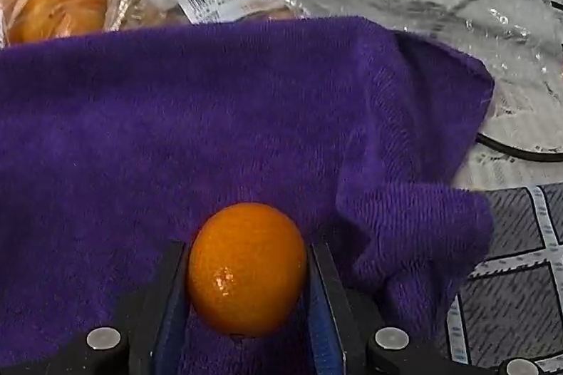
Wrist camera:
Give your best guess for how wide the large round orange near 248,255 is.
1.2 in
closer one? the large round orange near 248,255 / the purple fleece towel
The large round orange
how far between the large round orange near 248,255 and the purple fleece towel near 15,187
5.4 in
